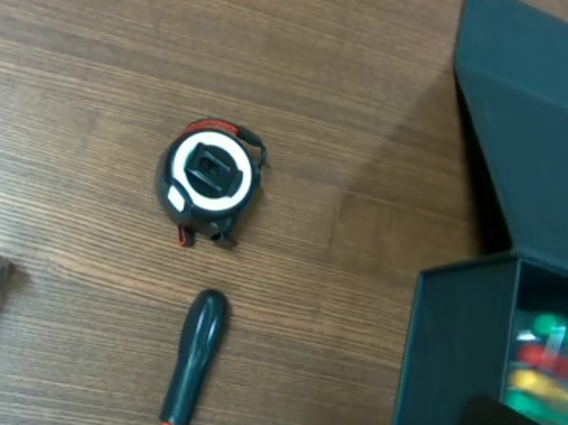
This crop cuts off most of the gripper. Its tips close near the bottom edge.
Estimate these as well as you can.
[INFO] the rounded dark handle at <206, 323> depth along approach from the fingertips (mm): 159
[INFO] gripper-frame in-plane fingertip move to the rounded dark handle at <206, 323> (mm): 6 left, 91 down
